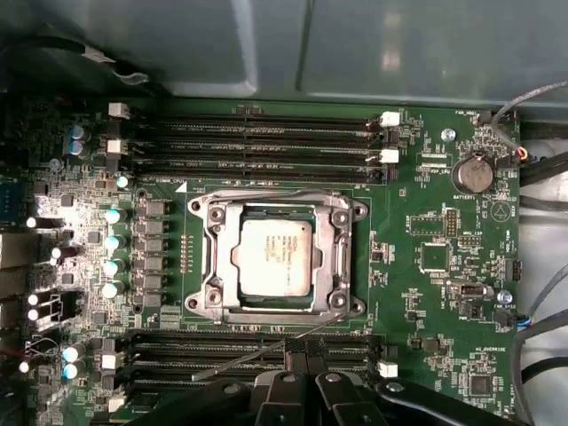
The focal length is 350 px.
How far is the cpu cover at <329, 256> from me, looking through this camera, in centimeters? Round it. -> 20 cm
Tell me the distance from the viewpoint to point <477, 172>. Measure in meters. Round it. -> 0.20 m
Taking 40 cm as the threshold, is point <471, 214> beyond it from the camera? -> No
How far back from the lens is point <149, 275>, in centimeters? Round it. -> 20 cm
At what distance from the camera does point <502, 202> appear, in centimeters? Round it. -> 21 cm
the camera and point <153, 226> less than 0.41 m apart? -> Yes
